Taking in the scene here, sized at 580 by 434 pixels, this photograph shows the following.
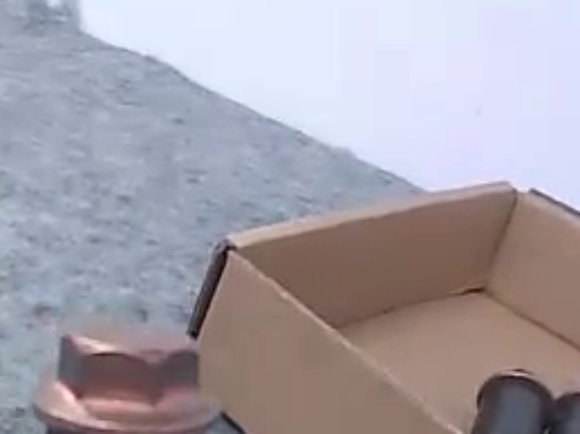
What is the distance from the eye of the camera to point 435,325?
1.077 feet

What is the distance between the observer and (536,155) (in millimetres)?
429

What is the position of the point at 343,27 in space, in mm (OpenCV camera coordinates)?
(23, -81, 449)

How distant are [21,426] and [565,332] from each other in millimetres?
189

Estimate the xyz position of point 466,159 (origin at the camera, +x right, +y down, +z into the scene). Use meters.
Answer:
(0.074, -0.024, 0.441)

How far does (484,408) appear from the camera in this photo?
27.3 centimetres

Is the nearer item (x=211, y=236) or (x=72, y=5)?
(x=211, y=236)

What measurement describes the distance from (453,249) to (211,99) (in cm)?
17.2

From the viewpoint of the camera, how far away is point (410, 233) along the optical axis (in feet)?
1.02

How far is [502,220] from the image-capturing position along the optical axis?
34.8 cm

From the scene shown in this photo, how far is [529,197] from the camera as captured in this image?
1.139ft

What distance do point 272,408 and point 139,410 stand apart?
13.5cm

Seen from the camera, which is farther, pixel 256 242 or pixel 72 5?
pixel 72 5

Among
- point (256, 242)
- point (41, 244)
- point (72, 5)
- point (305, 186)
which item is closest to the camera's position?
point (256, 242)

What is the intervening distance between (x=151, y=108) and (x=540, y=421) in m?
0.23

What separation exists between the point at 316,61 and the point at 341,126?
3.1cm

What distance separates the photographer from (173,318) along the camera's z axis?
0.29m

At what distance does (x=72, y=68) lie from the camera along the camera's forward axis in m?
0.45

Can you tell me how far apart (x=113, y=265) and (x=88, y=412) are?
201 mm

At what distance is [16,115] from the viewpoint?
0.38 m

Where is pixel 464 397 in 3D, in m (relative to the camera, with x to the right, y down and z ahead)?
(0.050, 0.052, 0.294)

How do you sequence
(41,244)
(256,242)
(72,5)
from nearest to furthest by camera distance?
(256,242)
(41,244)
(72,5)

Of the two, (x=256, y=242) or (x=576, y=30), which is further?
(x=576, y=30)
